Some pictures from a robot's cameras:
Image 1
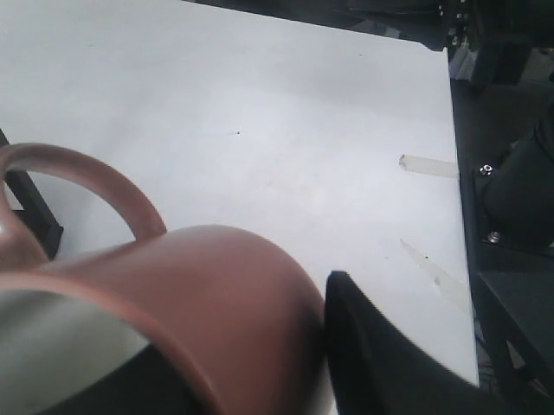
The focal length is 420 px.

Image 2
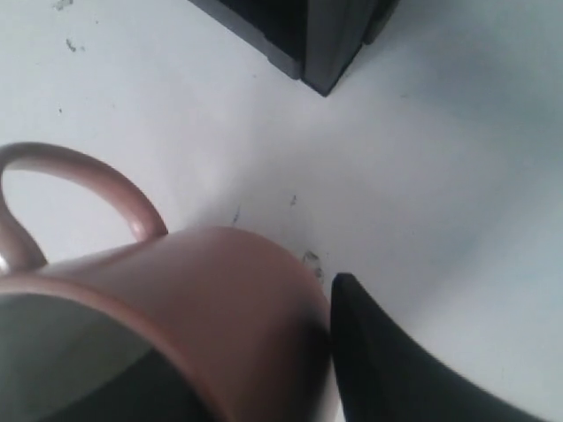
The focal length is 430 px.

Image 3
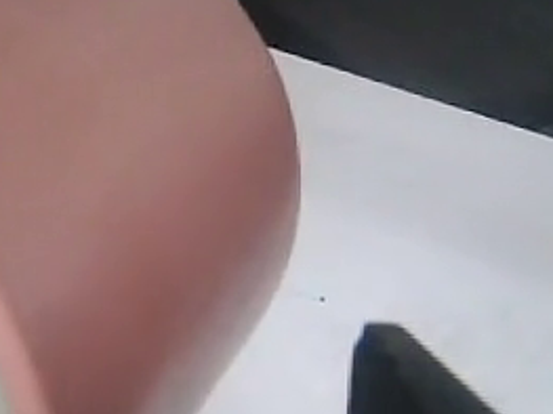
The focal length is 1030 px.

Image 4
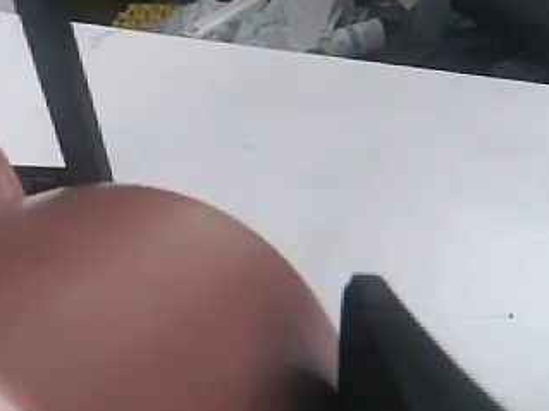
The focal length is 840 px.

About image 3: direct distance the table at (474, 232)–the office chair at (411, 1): 1.00 metres
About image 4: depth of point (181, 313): 0.10 metres
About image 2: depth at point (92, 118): 0.17 metres
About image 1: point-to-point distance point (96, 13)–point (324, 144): 0.33 metres
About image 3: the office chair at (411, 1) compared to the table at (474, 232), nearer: the table
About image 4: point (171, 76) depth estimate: 0.64 metres
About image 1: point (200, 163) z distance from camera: 0.38 metres
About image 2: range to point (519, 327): 0.16 metres
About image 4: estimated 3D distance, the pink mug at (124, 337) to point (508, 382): 0.35 metres
